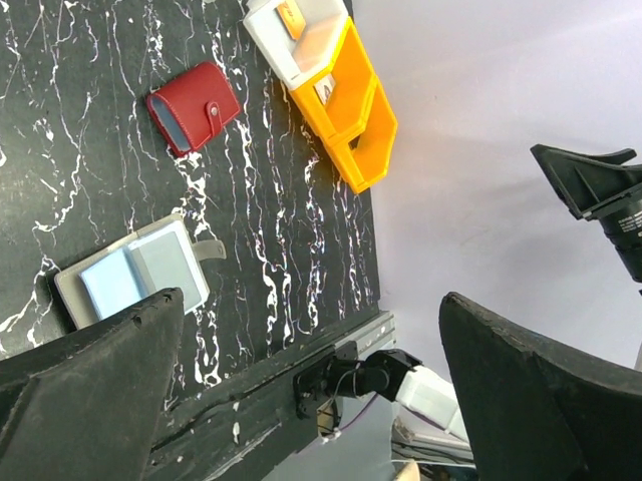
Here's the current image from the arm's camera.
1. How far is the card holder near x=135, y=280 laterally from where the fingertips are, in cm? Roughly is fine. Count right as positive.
-18
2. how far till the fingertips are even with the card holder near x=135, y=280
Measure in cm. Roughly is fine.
16
